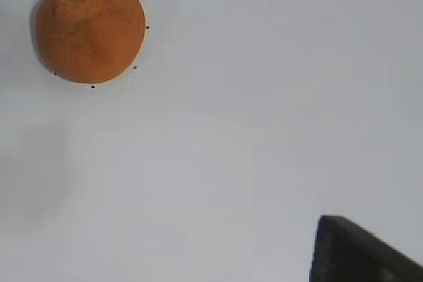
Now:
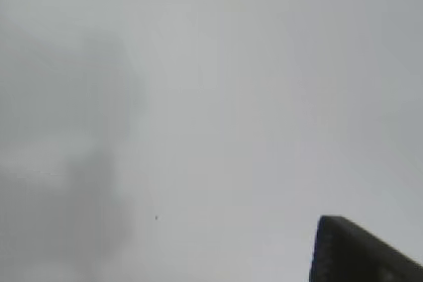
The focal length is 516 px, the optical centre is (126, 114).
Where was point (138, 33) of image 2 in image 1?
[118, 195]
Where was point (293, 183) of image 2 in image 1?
out of view
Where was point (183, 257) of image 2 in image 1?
out of view
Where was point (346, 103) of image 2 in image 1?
[291, 253]
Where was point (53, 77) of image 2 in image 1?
[46, 234]
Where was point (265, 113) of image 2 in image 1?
[223, 264]
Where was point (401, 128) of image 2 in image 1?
hidden
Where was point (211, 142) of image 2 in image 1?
out of view
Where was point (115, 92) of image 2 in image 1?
[99, 247]
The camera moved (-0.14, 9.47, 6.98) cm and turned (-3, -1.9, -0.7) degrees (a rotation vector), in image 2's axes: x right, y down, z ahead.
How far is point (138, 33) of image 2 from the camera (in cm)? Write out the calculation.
Match in image 1: (118, 195)
Lens distortion: small
With the camera's turn undone = (118, 195) rotated by (3, 1.9, 0.7) degrees = (134, 168)
Parallax in y = 168 - 33 = 135 px
Pixels from centre = 168 - 114 = 54 px
Depth = (focal length · move down - pixels from centre · move ahead) / parallax = (516 · 9.47 - 54 · 6.98) / 135 = (4886.52 - 376.92) / 135 = 4509.6 / 135 = 33.4 cm
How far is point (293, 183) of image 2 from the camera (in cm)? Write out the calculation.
Match in image 1: out of view, so can't triangulate
Depth ≈ 32.8 cm
